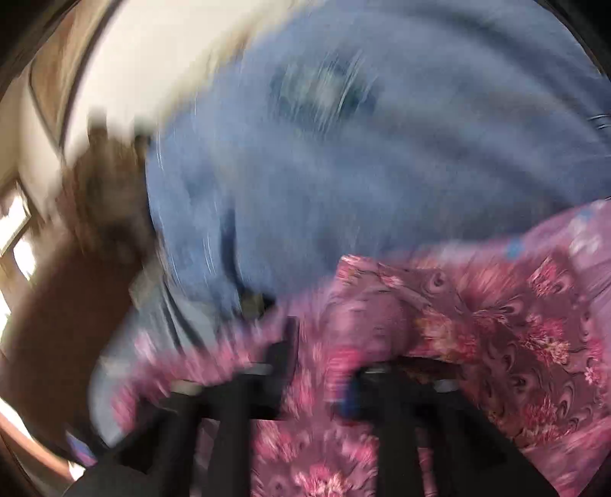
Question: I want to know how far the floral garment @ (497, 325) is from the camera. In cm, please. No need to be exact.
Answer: 18 centimetres.

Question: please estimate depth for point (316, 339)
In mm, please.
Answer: 311 millimetres.

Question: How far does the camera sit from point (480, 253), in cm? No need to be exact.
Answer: 24 centimetres.

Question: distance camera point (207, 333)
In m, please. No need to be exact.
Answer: 0.43 metres.

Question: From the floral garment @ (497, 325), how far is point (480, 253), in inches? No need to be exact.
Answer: 4 inches.

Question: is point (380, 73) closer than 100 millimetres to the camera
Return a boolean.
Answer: False

